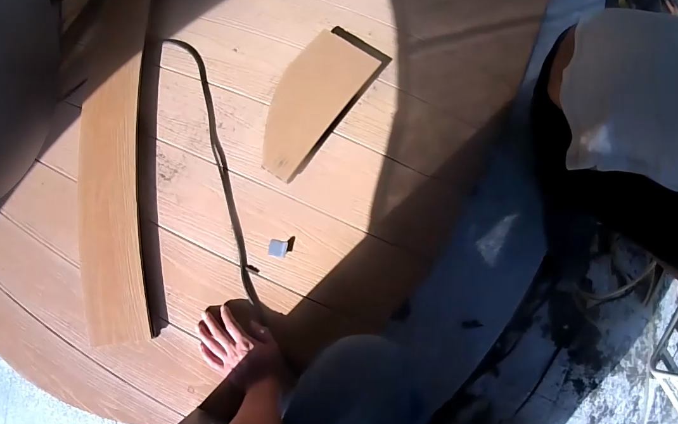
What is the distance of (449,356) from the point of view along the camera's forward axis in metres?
0.668

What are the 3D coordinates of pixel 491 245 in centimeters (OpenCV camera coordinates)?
(30.2, 6.2, 73.7)

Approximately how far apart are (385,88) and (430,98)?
9.6cm

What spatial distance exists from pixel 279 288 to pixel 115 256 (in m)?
0.329

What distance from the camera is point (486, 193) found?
2.494 feet

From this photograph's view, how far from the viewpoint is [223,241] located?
0.700m

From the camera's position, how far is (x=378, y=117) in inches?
30.40

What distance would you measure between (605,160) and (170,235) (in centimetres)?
75.0

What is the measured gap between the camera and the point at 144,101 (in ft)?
2.483

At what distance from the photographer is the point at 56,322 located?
627mm

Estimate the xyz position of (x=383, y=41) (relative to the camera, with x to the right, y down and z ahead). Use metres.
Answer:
(0.091, -0.385, 0.818)

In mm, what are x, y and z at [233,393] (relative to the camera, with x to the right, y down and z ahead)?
(-185, 299, 598)

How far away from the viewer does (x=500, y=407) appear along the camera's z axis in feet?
2.368

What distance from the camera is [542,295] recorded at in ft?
2.595

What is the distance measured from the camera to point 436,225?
2.412 ft

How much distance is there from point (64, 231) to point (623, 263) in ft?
4.360
